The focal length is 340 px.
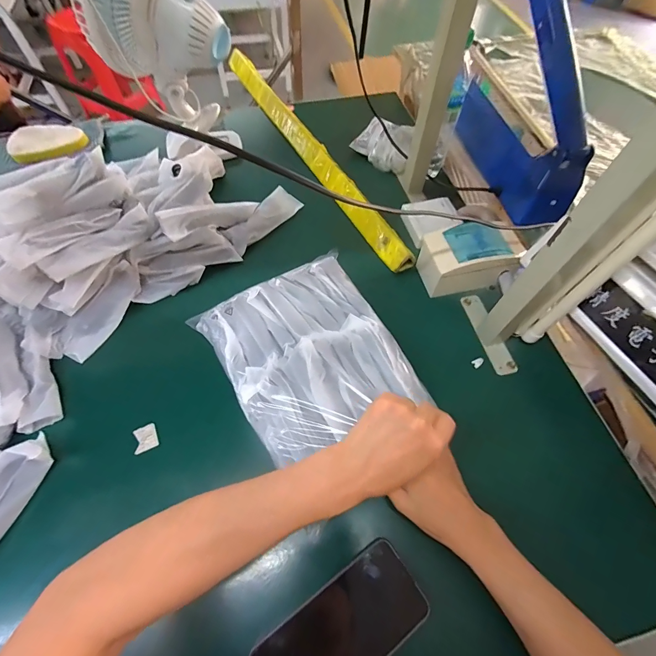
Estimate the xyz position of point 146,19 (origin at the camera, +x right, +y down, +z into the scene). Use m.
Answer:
(-0.258, -0.441, 0.481)

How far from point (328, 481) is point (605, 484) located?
1.595 feet

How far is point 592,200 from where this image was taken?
284 millimetres

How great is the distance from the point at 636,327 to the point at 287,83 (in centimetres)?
234.3

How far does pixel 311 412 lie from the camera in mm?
357

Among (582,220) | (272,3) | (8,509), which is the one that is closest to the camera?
(582,220)

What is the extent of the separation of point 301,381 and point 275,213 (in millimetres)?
331

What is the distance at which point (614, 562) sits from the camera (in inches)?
17.96

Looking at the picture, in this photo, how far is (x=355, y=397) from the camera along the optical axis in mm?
375

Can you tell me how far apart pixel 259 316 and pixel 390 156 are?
1.437 ft

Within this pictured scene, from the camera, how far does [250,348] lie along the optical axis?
405mm

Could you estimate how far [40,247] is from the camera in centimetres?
43.6

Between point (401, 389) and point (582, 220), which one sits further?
point (401, 389)

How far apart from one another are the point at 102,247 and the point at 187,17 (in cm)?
34.8

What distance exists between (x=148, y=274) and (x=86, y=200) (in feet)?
0.417

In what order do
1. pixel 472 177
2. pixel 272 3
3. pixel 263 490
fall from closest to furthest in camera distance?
pixel 263 490 < pixel 472 177 < pixel 272 3

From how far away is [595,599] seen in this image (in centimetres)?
46.5

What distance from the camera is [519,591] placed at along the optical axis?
0.307 metres

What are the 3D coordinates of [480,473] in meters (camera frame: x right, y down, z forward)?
(0.316, 0.302, 0.700)

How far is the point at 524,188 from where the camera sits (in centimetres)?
49.7

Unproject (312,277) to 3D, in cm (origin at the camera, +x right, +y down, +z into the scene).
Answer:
(-2.2, -6.8, 46.1)

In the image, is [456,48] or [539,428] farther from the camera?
[539,428]

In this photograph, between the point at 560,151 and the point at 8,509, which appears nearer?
the point at 8,509
